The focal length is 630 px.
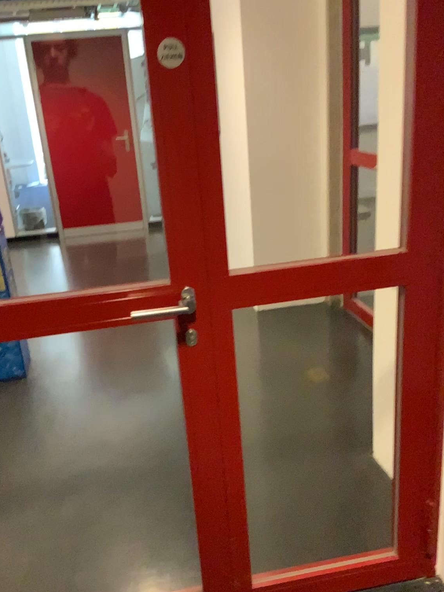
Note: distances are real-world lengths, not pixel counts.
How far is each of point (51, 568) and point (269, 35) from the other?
10.9 ft

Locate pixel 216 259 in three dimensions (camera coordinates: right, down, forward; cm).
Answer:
(-1, -9, 158)

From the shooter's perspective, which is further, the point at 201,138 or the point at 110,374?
the point at 110,374

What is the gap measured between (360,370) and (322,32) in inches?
83.3

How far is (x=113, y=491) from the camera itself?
2592 millimetres

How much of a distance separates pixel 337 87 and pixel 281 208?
84 centimetres

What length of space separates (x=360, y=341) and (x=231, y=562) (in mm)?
2257

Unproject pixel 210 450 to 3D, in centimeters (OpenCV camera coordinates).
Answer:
(-3, 43, 173)

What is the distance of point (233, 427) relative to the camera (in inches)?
69.0

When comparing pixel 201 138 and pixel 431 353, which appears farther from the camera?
pixel 431 353

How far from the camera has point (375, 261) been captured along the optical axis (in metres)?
1.68

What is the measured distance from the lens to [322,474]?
2.61m

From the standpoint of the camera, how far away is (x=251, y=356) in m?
3.78

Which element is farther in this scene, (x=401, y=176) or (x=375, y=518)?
(x=375, y=518)

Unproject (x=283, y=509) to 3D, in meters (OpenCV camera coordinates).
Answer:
(0.24, 0.81, 2.38)

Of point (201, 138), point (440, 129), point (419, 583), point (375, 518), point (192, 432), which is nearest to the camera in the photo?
point (201, 138)

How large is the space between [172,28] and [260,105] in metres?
2.87

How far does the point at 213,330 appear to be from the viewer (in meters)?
1.61

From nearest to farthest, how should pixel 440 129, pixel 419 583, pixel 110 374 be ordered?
pixel 440 129 < pixel 419 583 < pixel 110 374

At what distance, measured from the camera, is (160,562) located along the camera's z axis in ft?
7.10

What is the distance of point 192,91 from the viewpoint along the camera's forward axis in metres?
1.42

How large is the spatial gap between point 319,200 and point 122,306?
3031 mm

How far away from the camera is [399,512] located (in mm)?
1956
